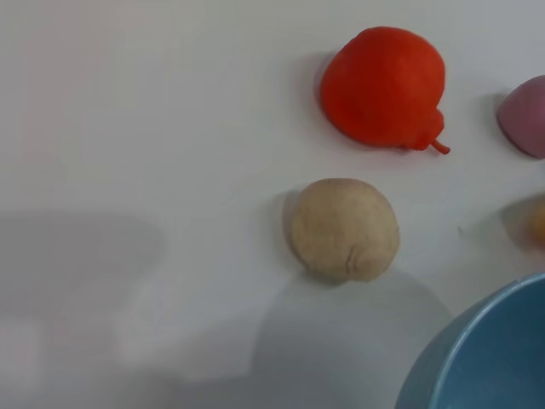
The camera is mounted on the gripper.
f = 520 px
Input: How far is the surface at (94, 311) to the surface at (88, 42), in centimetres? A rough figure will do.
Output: Roughly 17 centimetres.
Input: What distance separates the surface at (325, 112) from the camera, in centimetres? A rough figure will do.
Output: Roughly 36 centimetres.
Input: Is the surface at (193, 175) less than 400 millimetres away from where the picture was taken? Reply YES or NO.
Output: YES
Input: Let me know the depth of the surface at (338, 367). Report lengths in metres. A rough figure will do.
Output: Maybe 0.28 metres.
